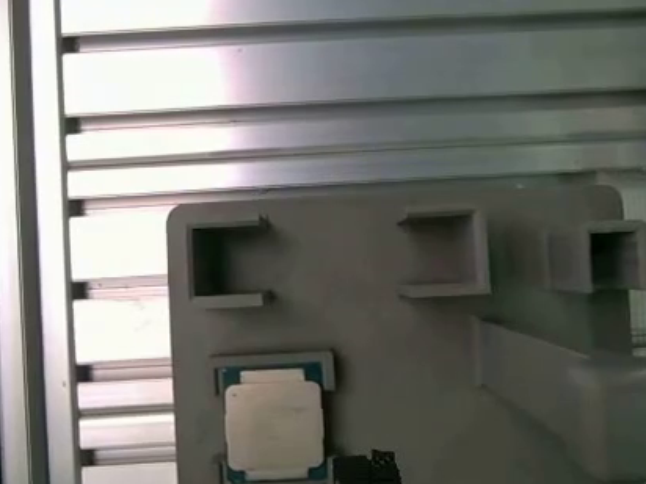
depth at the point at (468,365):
0.293 m.
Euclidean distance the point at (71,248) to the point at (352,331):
0.140 m.
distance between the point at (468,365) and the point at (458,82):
0.137 m.
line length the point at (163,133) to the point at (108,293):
0.082 m.
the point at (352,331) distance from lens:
0.293 m.
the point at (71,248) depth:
0.300 m.
